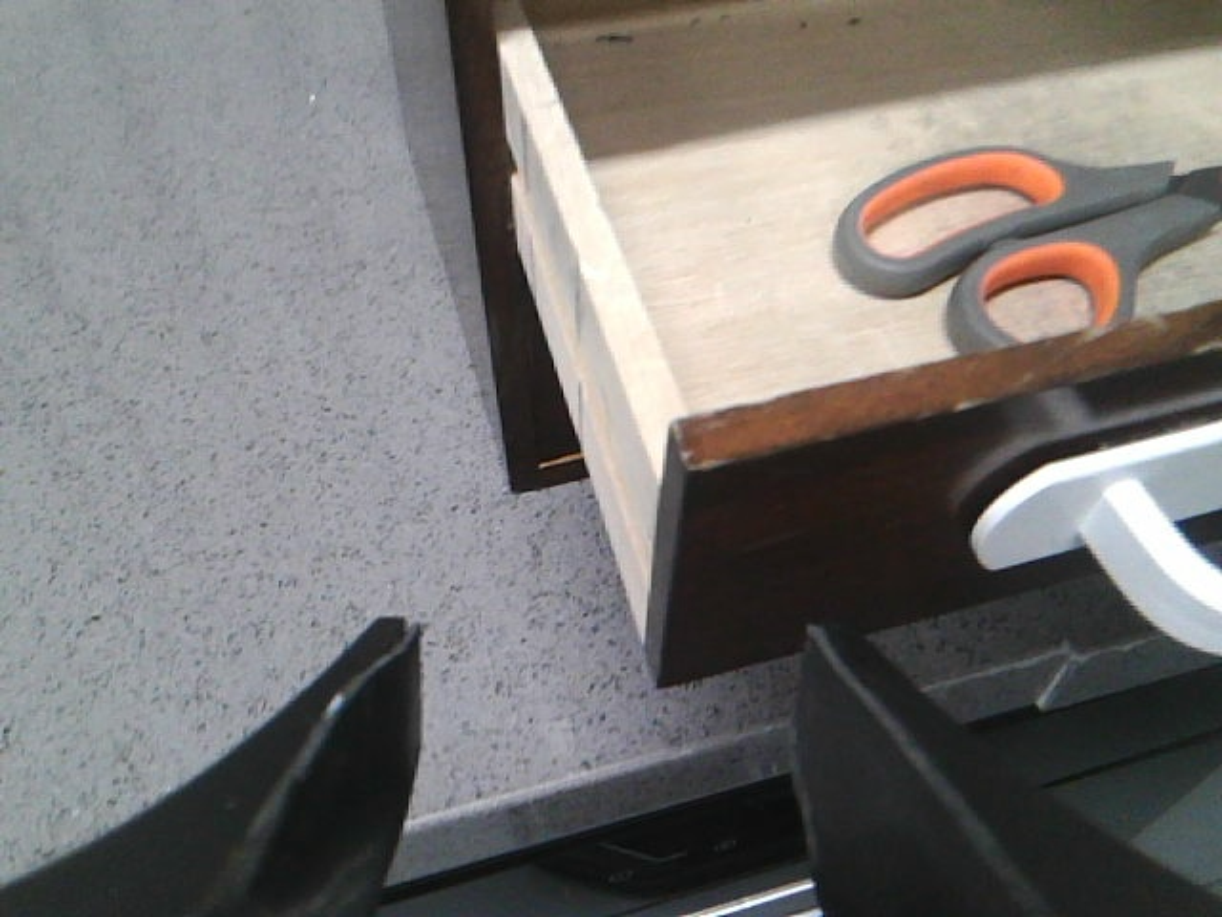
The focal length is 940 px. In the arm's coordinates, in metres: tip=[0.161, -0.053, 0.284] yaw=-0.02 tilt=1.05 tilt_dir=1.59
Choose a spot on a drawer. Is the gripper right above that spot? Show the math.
Drawer: pixel (795, 447)
Spot straight below the gripper: below the image
Gap right in the image ≈ 0.026 m
Gap up in the image ≈ 0.036 m
Image right, in the arm's axes = (cos(yaw), sin(yaw)) = (cos(-0.02), sin(-0.02)) = (1.000, -0.020)
Image up, in the arm's axes = (-sin(yaw), cos(yaw)) = (0.020, 1.000)
Move = gap right × image right + gap up × image up = 0.026 × (1.000, -0.020) + 0.036 × (0.020, 1.000) = (0.027, 0.035) m
Goal = tip + move = (0.161, -0.053) + (0.027, 0.035) = (0.188, -0.018) m
Length of the move = √(0.027² + 0.035²) = 0.044 m
Lined up (within 0.02 m)? 0.044 ≥ 0.02, so no
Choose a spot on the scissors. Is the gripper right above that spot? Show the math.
Scissors: pixel (1093, 228)
Spot straight below the gripper: below the image
Gap right in the image ≈ 0.130 m
Gap up in the image ≈ 0.161 m
Image right, in the arm's axes = (cos(yaw), sin(yaw)) = (cos(-0.02), sin(-0.02)) = (1.000, -0.020)
Image up, in the arm's axes = (-sin(yaw), cos(yaw)) = (0.020, 1.000)
Move = gap right × image right + gap up × image up = 0.130 × (1.000, -0.020) + 0.161 × (0.020, 1.000) = (0.133, 0.158) m
Goal = tip + move = (0.161, -0.053) + (0.133, 0.158) = (0.294, 0.105) m
Length of the move = √(0.133² + 0.158²) = 0.207 m
Lined up (within 0.02 m)? 0.207 ≥ 0.02, so no
